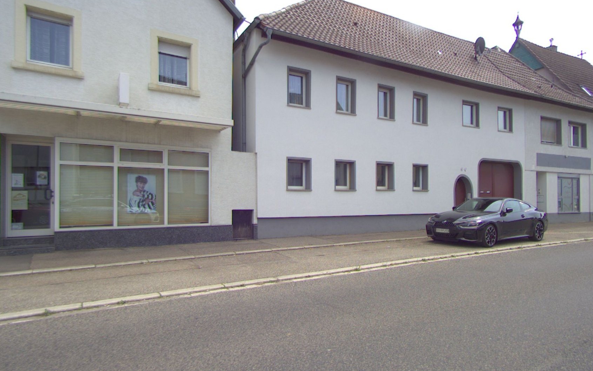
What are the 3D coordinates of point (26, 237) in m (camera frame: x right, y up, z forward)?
(-6.10, -1.12, 7.55)

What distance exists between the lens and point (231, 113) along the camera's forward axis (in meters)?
12.0

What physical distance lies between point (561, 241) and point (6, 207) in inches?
605

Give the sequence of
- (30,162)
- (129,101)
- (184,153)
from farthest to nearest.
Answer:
(30,162)
(184,153)
(129,101)

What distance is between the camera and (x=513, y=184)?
690 inches

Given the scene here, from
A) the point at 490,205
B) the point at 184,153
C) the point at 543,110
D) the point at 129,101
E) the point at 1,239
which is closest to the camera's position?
the point at 1,239

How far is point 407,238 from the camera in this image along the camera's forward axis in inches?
434

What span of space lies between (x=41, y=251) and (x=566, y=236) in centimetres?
1560

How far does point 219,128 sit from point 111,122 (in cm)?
277

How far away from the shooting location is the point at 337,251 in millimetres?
8619

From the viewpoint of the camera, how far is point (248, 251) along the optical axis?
8.42 meters

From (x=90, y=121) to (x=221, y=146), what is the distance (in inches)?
131

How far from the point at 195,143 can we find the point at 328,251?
4602 millimetres

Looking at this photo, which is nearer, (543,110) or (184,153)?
(184,153)

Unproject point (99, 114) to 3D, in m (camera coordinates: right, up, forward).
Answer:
(-4.67, 1.61, 8.07)

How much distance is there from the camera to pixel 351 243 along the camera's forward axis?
1000 cm

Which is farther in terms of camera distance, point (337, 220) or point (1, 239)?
point (337, 220)

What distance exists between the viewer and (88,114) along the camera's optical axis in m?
8.03

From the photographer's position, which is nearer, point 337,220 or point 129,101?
point 129,101

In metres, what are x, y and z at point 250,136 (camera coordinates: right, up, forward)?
(-1.42, 1.44, 10.66)

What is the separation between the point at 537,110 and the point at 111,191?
65.4ft

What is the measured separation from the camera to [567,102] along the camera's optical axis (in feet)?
60.6

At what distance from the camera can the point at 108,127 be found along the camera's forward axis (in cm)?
838
